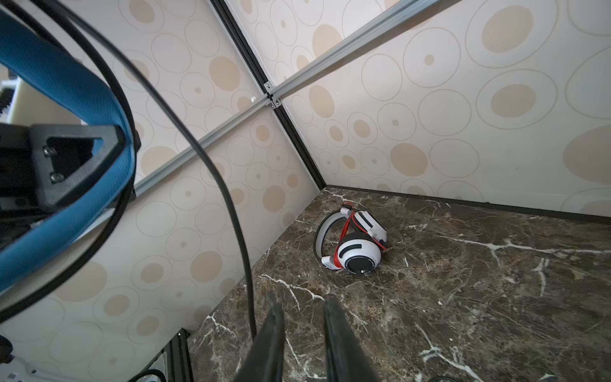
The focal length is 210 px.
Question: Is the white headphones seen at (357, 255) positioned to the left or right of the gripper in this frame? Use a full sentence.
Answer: With the gripper as reference, the white headphones seen at (357, 255) sits to the right.

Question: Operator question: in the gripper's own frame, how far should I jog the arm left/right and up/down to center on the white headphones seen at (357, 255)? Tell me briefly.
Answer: Move 11.8 cm to the right and 24.3 cm down.

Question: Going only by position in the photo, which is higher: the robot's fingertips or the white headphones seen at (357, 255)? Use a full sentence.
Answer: The white headphones seen at (357, 255) is higher in the photo.

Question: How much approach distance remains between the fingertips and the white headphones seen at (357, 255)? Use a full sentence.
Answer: The axial distance from the jaws to the white headphones seen at (357, 255) is 29.1 cm.

